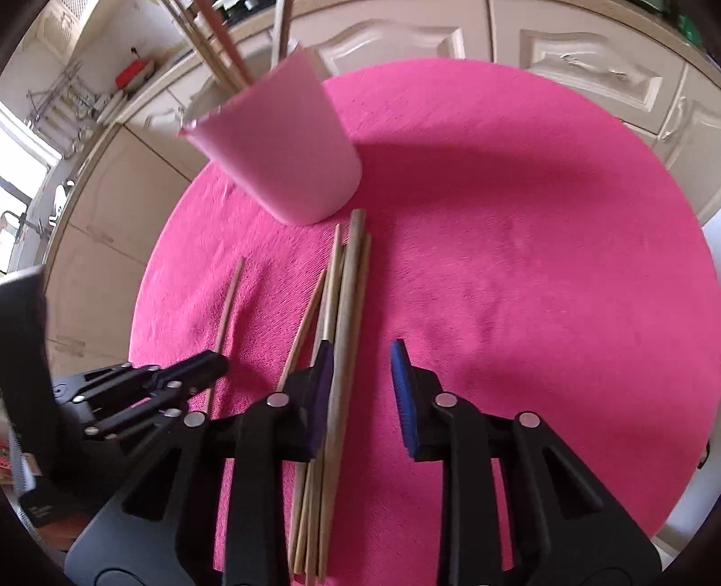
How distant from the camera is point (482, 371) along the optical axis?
0.127 metres

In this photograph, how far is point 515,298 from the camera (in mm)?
134

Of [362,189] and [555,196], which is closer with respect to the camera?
[555,196]

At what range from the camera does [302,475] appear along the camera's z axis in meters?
0.129

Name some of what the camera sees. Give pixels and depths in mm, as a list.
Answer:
- thickest stick (347,316): 152 mm

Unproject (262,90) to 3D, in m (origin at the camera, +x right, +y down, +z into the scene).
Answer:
(-0.045, -0.085, 0.099)

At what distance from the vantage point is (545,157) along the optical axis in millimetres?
153

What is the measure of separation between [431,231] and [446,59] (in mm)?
227

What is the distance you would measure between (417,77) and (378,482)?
33.2 centimetres

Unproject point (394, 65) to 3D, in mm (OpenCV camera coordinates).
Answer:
(36, -239, 243)

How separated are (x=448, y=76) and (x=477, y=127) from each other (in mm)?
88

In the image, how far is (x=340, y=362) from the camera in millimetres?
145

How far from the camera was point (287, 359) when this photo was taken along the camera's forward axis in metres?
0.159

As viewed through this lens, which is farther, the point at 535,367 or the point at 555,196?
the point at 555,196

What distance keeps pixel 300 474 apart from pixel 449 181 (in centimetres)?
20.5

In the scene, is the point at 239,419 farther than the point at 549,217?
No

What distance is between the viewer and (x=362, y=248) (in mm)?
169

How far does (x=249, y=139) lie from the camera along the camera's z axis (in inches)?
4.71
